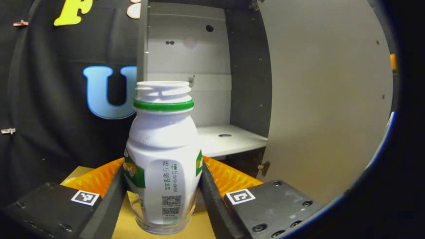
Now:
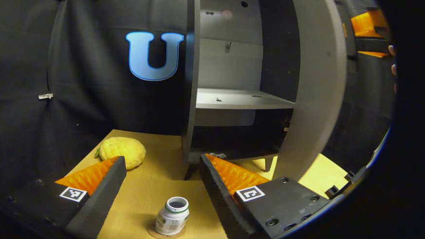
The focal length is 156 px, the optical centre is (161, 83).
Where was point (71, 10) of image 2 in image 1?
[30, 40]
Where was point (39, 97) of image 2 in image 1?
[2, 131]
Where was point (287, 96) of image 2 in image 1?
[259, 131]
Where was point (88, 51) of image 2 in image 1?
[46, 85]
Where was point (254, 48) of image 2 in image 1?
[221, 78]
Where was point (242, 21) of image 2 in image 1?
[207, 49]
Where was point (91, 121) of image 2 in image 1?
[54, 157]
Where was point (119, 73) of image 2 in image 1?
[77, 110]
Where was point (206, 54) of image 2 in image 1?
hidden
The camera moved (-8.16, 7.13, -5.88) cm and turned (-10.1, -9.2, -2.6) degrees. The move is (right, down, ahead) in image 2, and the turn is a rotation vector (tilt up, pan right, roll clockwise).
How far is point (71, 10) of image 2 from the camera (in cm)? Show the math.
Same point in image 1: (30, 40)
Lens distortion: too large to triangulate
Depth by eye: about 77.7 cm
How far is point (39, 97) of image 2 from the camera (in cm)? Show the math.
Same point in image 1: (2, 131)
Lens distortion: too large to triangulate
Depth by eye: about 68.9 cm
